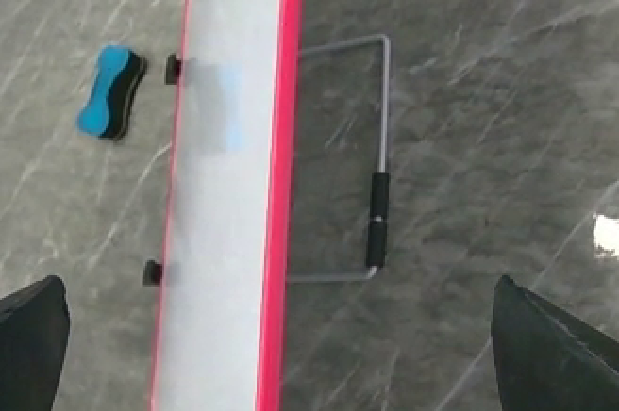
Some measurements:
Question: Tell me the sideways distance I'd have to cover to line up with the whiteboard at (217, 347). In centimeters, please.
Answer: Roughly 2.7 cm to the left.

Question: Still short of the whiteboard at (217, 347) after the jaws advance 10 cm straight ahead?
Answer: No.

